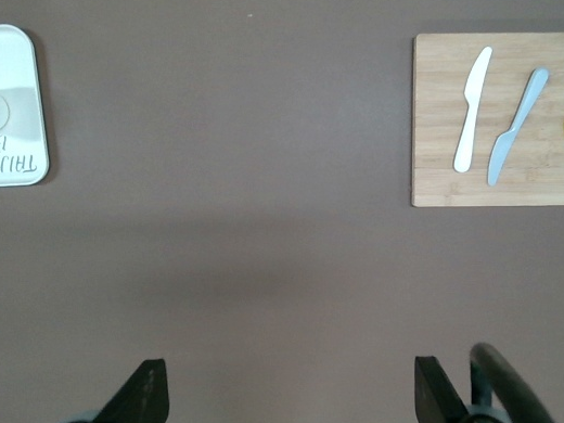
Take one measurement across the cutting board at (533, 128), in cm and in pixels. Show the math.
True size ≈ 23.6 cm
Edges: (533, 34), (533, 204)
Size in the image = 204 - 34 = 170 px
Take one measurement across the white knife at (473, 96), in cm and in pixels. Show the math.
True size ≈ 16.6 cm
Edges: (459, 172), (482, 51)
Size in the image = sqrt((482 - 459)^2 + (172 - 51)^2) = 123 px
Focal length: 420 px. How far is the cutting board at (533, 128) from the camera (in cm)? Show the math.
Distance from the camera = focal length * true size / size in the image = 420 * 23.6 / 170 = 58.3 cm
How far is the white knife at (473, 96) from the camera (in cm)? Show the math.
Distance from the camera = focal length * true size / size in the image = 420 * 16.6 / 123 = 56.7 cm
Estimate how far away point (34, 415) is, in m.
0.652
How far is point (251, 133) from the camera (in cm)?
59.9
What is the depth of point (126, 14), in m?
0.579
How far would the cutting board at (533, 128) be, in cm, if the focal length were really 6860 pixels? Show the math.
Distance from the camera = focal length * true size / size in the image = 6860 * 23.6 / 170 = 952.3 cm
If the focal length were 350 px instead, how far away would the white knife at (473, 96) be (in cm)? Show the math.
Distance from the camera = focal length * true size / size in the image = 350 * 16.6 / 123 = 47.2 cm
